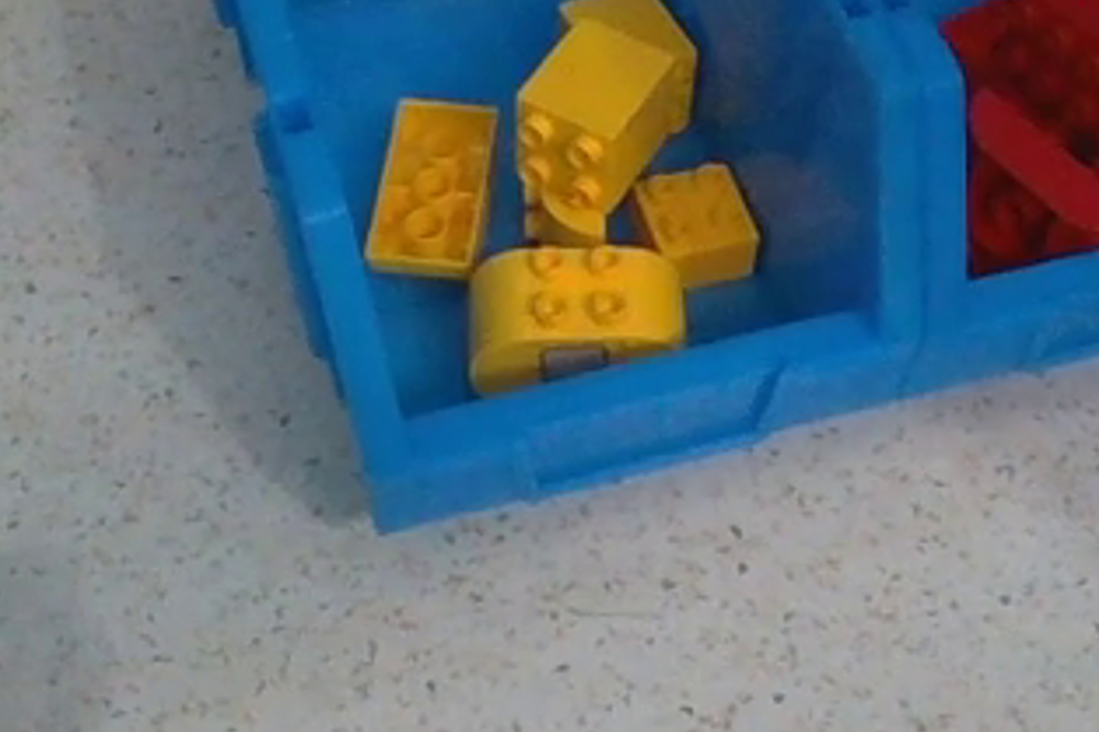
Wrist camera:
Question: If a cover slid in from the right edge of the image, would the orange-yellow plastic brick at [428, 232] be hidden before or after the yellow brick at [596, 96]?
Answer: after

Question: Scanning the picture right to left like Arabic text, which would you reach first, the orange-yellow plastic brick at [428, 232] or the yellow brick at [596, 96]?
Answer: the yellow brick

